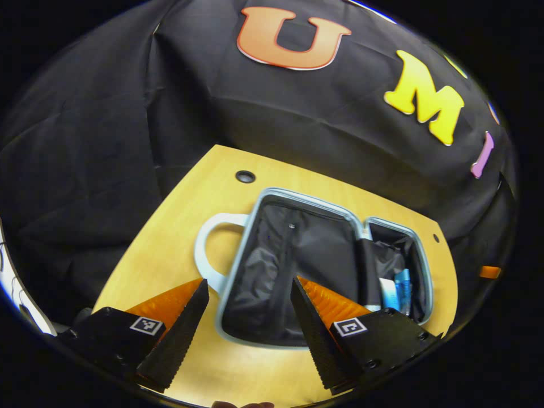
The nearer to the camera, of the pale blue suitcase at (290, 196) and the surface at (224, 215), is the surface at (224, 215).
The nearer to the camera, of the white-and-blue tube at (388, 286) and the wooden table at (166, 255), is the wooden table.
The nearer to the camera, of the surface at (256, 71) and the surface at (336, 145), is the surface at (256, 71).
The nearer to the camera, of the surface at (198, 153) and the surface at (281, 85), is the surface at (281, 85).
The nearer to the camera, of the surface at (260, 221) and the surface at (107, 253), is the surface at (260, 221).
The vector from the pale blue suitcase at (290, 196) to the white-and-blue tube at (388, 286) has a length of thirty-two centimetres.
